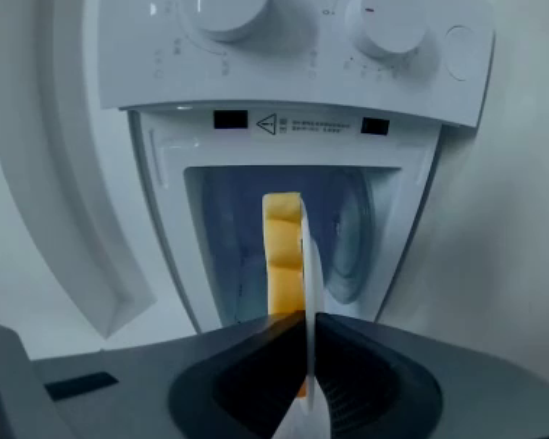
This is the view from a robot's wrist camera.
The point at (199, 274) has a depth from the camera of 20.1 cm.
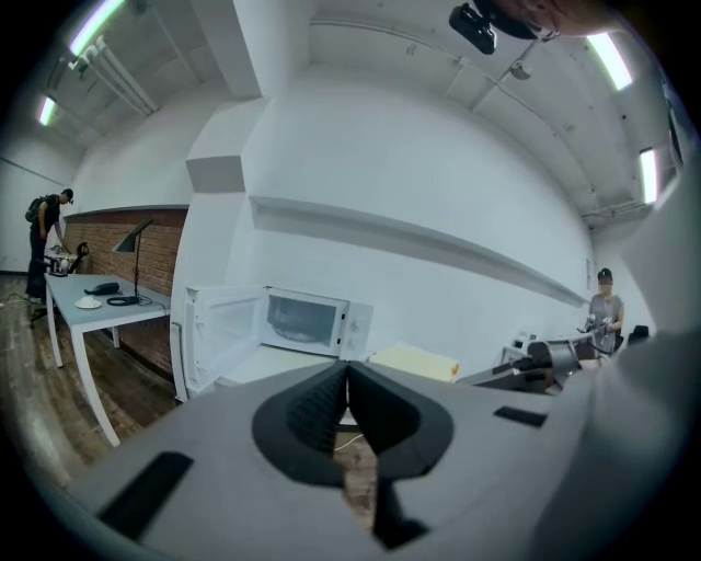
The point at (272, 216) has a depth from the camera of 95.9 cm.
